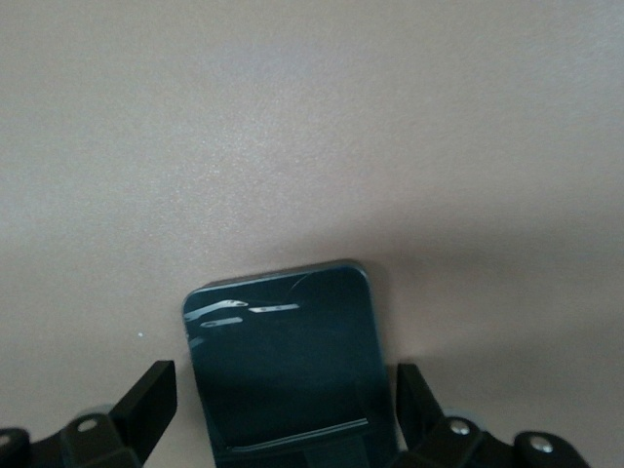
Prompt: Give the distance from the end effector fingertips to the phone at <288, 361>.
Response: 2.6 cm.

